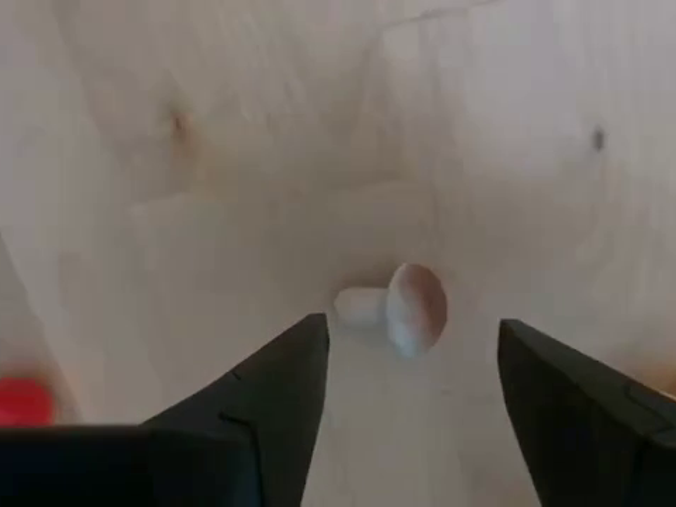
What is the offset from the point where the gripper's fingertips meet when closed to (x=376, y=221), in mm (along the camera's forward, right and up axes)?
(41, -6, 29)

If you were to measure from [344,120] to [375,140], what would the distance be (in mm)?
11

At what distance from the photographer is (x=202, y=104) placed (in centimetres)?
14.6

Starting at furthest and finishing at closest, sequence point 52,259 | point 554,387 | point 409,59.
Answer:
1. point 52,259
2. point 409,59
3. point 554,387

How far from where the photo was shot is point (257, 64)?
0.141 meters

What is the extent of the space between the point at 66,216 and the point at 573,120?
6.64 inches

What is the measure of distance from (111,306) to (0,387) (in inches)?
1.92

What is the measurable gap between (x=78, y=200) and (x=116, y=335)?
5.0 centimetres

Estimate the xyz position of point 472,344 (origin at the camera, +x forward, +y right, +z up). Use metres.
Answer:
(0.156, 0.047, -0.032)

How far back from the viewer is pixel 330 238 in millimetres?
153

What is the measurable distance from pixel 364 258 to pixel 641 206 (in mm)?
91

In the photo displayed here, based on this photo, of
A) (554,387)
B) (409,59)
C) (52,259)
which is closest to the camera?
(554,387)

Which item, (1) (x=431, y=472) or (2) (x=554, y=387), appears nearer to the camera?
(2) (x=554, y=387)

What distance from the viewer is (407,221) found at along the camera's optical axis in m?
0.148

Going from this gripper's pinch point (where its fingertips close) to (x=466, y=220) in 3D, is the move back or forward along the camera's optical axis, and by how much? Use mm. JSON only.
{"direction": "forward", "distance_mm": 38}

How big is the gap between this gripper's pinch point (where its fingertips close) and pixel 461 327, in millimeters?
53

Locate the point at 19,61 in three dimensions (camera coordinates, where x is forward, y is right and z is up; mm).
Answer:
(150, -99, 60)

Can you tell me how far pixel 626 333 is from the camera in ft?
0.488

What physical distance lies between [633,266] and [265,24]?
0.458ft

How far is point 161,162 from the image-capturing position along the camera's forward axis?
0.501 ft

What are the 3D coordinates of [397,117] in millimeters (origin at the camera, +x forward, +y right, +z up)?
(140, 19, 42)

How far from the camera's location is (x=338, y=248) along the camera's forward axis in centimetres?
15.3

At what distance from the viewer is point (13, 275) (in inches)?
6.69

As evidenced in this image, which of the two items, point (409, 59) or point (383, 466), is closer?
point (409, 59)

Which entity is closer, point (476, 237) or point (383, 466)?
point (476, 237)

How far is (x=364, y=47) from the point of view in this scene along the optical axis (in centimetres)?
13.6

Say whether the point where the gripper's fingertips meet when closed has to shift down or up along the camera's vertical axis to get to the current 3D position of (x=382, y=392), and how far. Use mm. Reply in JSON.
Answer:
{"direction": "down", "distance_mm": 32}
